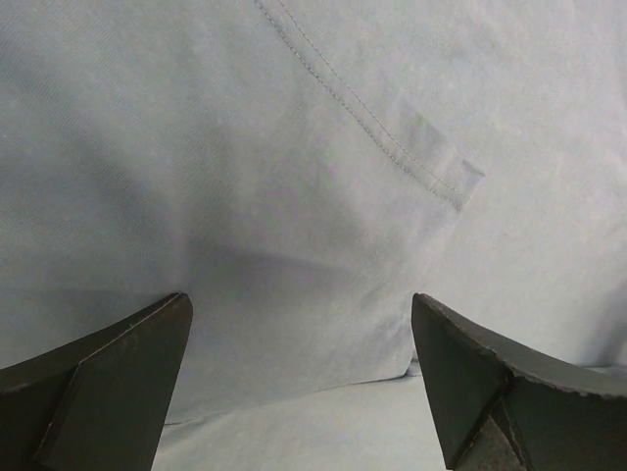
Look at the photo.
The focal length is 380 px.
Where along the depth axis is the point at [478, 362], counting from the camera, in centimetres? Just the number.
8.8
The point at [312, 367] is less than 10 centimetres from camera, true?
No
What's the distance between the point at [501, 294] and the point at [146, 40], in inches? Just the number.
9.6
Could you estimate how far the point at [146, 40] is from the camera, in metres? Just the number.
0.120
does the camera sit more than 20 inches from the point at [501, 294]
No
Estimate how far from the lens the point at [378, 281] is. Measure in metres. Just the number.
0.198
